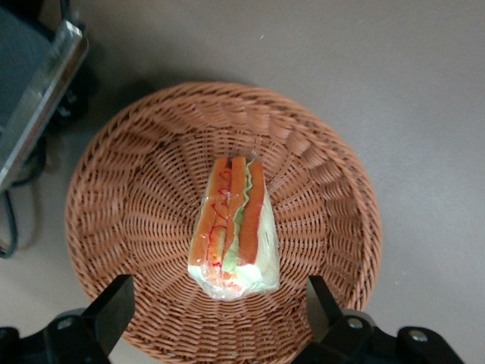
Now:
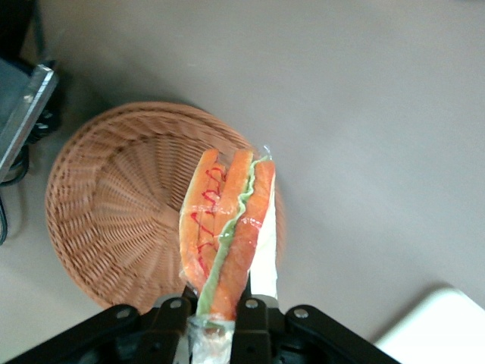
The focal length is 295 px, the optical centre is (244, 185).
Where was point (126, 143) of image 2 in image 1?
[170, 137]
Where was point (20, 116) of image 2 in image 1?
[37, 96]
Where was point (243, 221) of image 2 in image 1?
moved
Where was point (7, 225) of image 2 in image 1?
[18, 234]
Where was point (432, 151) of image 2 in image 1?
out of view
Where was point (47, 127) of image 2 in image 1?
[70, 114]
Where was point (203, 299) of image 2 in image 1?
moved
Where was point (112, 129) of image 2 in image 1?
[156, 118]
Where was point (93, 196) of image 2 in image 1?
[124, 203]
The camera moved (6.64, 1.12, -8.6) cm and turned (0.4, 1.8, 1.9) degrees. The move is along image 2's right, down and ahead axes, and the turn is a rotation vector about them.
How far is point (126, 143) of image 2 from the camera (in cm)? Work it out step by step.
In image 1: (170, 137)
Lens distortion: small
Corrected for the turn = (170, 137) rotated by (-0.4, -1.8, -1.9) degrees = (159, 141)
Disparity in x = 159 − 126 = 33 px
Pixels from centre = 159 − 244 = -85 px
Depth = (focal length × move right − pixels from centre × move ahead) ÷ disparity = (295 × 6.64 − (-85) × (-8.6)) ÷ 33 = (1958.8 − 731) ÷ 33 = 1227.8 ÷ 33 = 37.2 cm
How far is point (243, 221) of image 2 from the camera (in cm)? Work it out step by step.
In image 1: it moved, so can't triangulate
Depth by eye ≈ 14.2 cm
